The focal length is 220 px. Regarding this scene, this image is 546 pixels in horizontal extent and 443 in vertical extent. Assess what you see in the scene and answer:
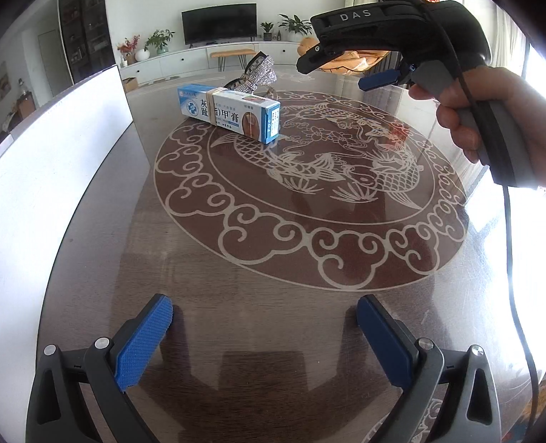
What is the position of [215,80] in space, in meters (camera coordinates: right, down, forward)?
(-0.112, -0.291, 0.370)

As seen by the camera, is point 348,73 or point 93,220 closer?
point 93,220

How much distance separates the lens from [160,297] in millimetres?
95

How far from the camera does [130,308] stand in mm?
103

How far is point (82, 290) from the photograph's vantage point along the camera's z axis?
0.104 meters

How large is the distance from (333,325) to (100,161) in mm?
279

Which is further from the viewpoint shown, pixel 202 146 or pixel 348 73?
pixel 348 73

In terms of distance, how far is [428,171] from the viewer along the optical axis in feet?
0.660

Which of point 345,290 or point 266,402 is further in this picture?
point 345,290

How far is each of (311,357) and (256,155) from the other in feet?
0.542

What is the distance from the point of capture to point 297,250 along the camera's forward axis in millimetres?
133

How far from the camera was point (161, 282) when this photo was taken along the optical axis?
0.115 metres

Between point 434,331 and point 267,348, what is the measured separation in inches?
4.17

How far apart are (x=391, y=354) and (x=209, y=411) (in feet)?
0.288

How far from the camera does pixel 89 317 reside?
0.094 metres

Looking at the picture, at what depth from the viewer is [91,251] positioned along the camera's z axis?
0.124 metres

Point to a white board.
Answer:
(47,186)

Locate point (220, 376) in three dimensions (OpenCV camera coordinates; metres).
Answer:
(-0.025, 0.076, 0.086)
